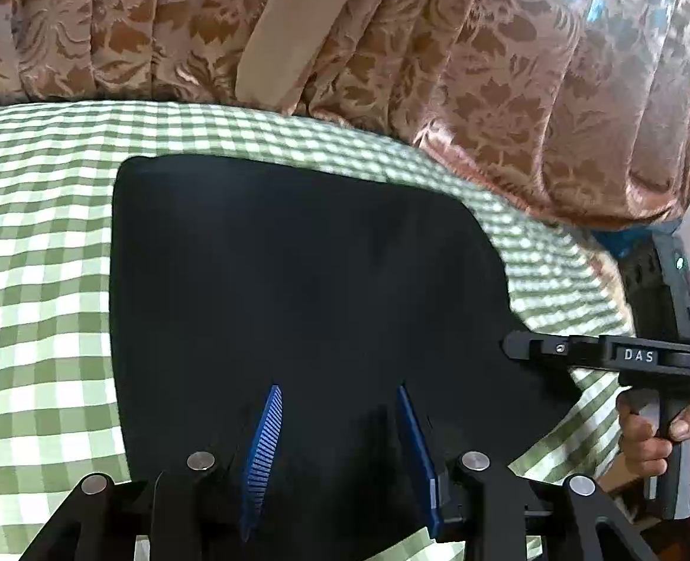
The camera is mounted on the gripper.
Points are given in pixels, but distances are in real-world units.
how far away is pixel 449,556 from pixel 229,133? 44.3 centimetres
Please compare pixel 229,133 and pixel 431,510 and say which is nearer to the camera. Pixel 431,510
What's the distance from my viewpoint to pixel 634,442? 18.2 centimetres
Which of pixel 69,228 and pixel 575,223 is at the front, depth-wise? Pixel 69,228
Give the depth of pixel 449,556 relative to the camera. 16.1 centimetres
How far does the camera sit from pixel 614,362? 16.5 centimetres
